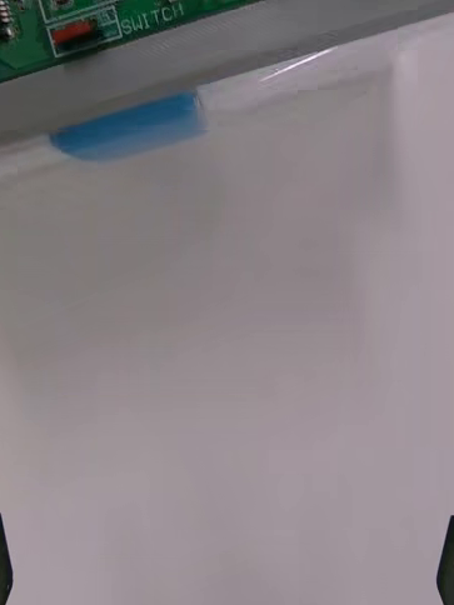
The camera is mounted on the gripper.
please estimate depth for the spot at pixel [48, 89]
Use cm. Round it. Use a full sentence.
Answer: The camera sees the spot at pixel [48, 89] at a depth of 11 centimetres.
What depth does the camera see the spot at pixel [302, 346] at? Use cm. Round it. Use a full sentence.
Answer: In camera coordinates, the spot at pixel [302, 346] has a depth of 27 centimetres.
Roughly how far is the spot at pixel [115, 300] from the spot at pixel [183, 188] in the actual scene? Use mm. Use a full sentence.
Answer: The spot at pixel [115, 300] and the spot at pixel [183, 188] are 72 millimetres apart.
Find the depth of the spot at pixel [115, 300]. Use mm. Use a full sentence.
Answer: The camera sees the spot at pixel [115, 300] at a depth of 271 millimetres.
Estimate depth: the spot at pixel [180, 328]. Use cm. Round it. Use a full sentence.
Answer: Measured from the camera, the spot at pixel [180, 328] is 27 centimetres away.
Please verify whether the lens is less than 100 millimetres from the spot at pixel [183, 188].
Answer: No.
